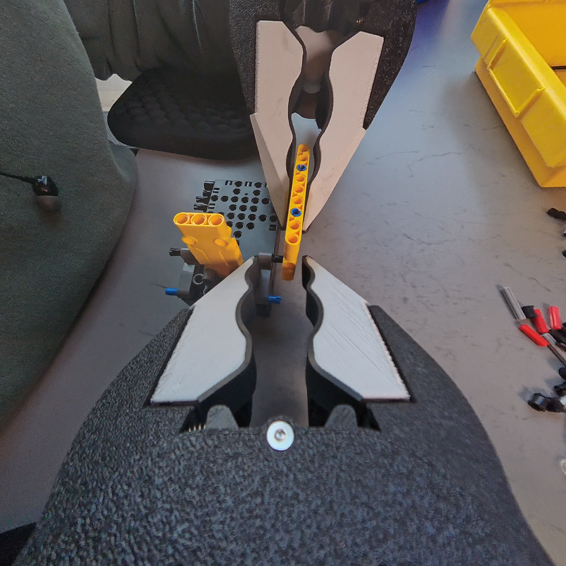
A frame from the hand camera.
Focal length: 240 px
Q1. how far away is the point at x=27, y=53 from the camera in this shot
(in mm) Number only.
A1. 144

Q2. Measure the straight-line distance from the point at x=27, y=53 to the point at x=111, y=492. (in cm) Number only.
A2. 23.8

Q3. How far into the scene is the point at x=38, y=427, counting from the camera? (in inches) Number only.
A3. 5.8

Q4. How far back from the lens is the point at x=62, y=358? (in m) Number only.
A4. 0.165

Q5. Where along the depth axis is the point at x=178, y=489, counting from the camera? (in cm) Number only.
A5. 4.4

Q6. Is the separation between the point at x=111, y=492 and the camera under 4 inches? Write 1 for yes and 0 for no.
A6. 1

